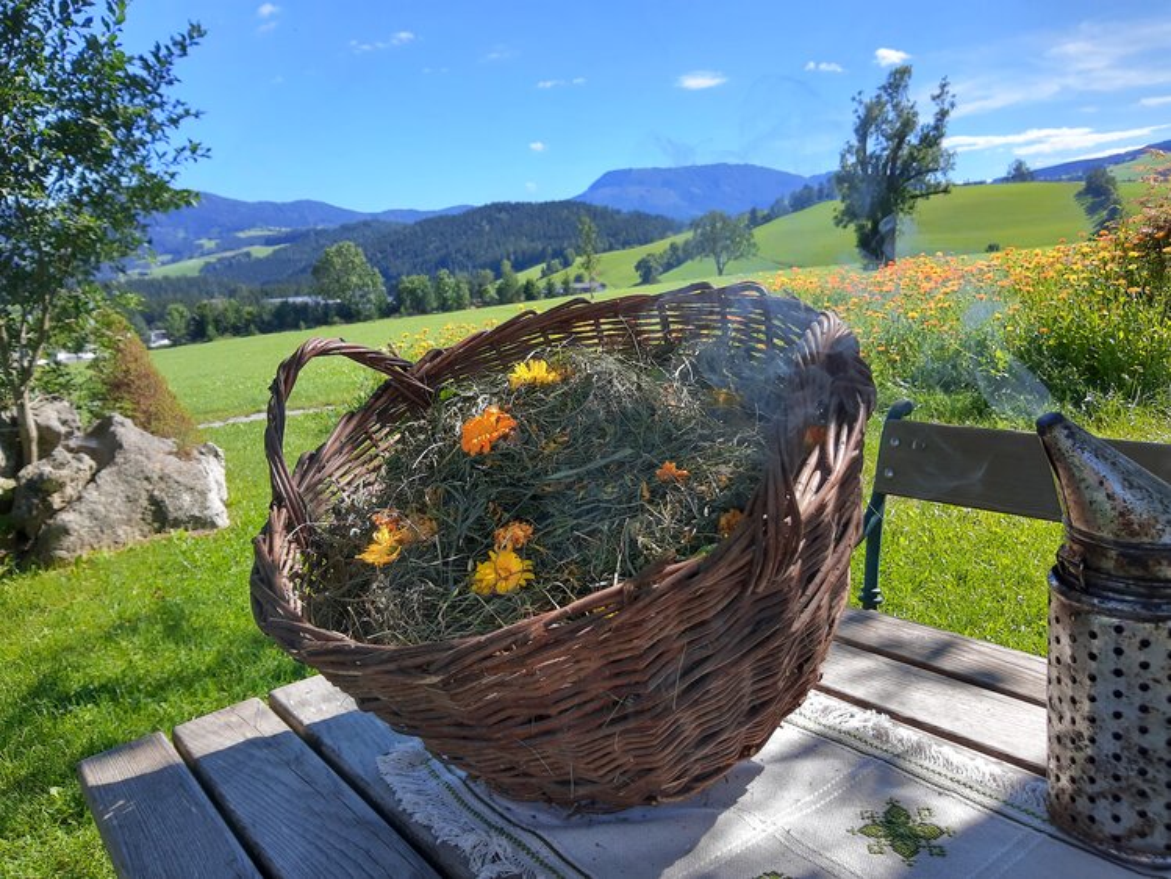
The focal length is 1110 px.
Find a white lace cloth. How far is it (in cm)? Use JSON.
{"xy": [773, 812], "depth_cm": 86.2}
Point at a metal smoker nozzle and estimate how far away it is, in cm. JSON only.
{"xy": [1109, 501], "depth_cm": 71.5}
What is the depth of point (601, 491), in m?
0.880
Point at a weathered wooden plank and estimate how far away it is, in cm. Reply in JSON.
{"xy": [984, 466], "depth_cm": 140.7}
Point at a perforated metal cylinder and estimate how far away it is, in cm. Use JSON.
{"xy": [1109, 718], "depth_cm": 74.3}
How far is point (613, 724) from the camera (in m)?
0.737
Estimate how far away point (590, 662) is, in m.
0.702
